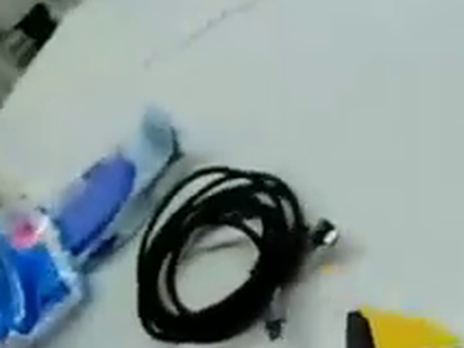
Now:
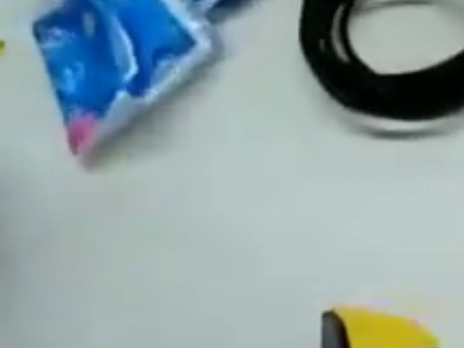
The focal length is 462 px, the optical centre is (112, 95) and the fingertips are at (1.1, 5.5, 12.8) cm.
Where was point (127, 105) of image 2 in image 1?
[17, 341]
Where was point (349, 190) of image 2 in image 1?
out of view
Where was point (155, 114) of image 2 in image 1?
[42, 347]
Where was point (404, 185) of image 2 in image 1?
out of view
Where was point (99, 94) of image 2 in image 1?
[2, 330]
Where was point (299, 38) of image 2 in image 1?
[137, 286]
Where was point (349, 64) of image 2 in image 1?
[168, 306]
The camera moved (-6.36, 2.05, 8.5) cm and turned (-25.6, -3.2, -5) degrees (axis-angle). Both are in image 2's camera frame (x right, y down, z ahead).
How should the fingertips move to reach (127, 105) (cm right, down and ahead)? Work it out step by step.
Match in image 1: (17, 341)
Lens distortion: too large to triangulate
Estimated depth ≈ 24.5 cm
Right of the camera = (x − centre x) × depth / focal length = (127 − 112) × 24.5 / 462 = 0.8 cm
Down from the camera = (y − centre y) × depth / focal length = (105 − 95) × 24.5 / 462 = 0.5 cm
Offset = (right, down, depth) − fingertips = (0.8, 0.5, 24.5) − (1.1, 5.5, 12.8) = (-0.3, -5.0, 11.7) cm
Between the fingers? no
